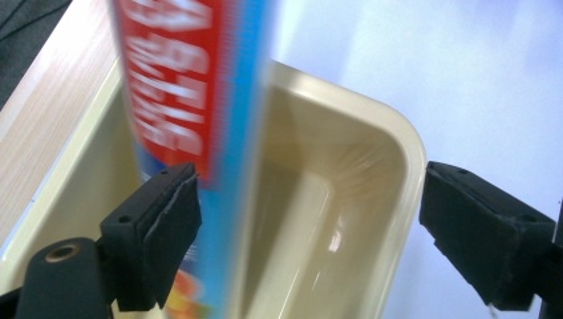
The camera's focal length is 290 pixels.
the spot at (531, 275)/the spot at (44, 134) farther from lens: the spot at (44, 134)
depth reading for the spot at (52, 43): 33 centimeters
distance the spot at (437, 51) to the spot at (551, 182): 19 centimeters
depth reading for the spot at (44, 140): 30 centimeters
range to the spot at (551, 182): 30 centimeters
depth to the spot at (503, 101): 32 centimeters
